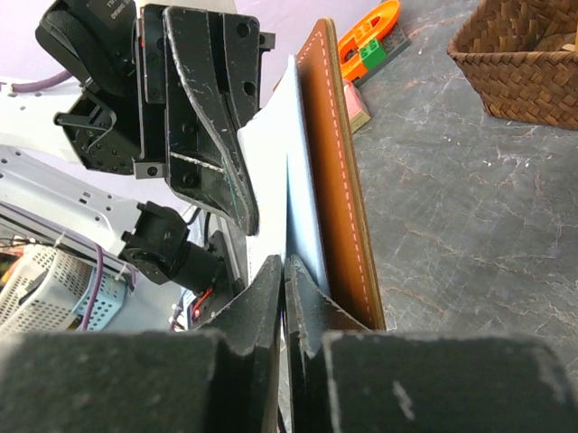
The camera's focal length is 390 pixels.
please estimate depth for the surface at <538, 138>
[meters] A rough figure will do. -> about 0.31 m
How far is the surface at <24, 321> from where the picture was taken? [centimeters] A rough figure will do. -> about 77 cm
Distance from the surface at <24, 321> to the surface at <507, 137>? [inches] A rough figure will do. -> about 35 in
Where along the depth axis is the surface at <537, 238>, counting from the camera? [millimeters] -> about 268 mm
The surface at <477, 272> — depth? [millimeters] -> about 287 mm
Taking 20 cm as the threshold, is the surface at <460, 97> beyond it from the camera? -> yes
